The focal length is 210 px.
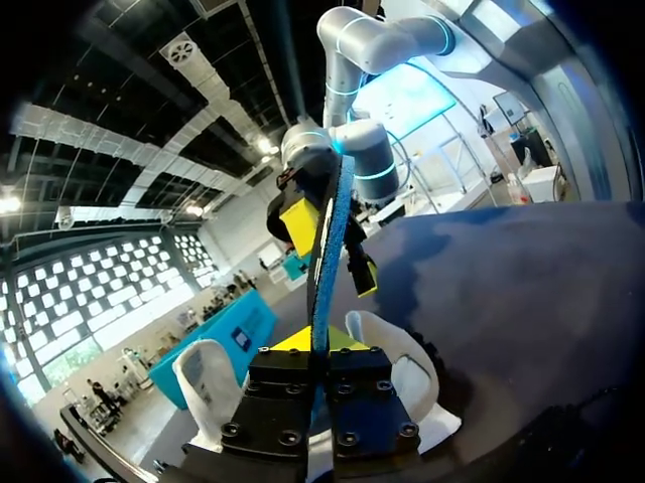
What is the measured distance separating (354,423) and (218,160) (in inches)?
313.82

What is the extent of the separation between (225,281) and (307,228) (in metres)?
8.522

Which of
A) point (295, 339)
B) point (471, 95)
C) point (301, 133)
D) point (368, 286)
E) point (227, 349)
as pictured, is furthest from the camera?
point (471, 95)

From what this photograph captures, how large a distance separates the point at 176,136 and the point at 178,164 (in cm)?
114.5

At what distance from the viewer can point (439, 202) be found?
299.8 centimetres

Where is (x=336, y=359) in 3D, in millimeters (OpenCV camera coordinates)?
(6, 46, 78)

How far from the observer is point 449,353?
0.548 ft

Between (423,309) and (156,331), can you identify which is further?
(156,331)

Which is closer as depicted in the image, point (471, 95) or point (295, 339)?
point (295, 339)

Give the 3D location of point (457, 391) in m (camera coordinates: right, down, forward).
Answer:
(0.115, 0.123, 0.121)

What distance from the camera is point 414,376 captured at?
0.335 feet

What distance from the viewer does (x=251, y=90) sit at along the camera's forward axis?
450.1 centimetres

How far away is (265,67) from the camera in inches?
154.90

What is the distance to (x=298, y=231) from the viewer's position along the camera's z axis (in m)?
0.163

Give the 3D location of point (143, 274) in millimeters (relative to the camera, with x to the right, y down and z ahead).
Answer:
(-6402, 997, 5696)

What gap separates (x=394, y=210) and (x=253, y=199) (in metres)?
5.644

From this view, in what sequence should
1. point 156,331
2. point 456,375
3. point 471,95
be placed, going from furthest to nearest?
point 156,331 > point 471,95 > point 456,375

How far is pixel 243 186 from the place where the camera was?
7.637 meters

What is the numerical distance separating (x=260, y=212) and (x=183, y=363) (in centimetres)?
798.2

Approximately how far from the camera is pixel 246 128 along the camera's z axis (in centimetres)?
568.5

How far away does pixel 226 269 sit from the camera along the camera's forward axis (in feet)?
26.242

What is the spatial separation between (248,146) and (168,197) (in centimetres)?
350.7

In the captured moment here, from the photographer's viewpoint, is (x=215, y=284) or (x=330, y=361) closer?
(x=330, y=361)
